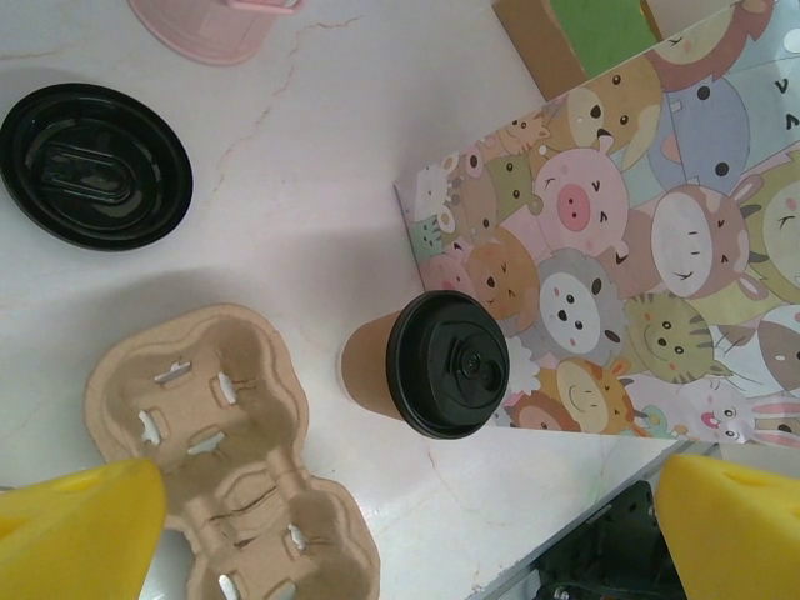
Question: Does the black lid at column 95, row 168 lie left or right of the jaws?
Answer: For the black lid at column 95, row 168, it's left.

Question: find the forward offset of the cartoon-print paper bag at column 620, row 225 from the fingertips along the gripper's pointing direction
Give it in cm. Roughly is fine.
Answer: Approximately 19 centimetres.

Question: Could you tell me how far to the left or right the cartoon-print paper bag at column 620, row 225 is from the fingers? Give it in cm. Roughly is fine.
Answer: 12 centimetres right, approximately.

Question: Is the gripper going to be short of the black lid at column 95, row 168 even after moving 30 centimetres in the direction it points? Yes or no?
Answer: No.

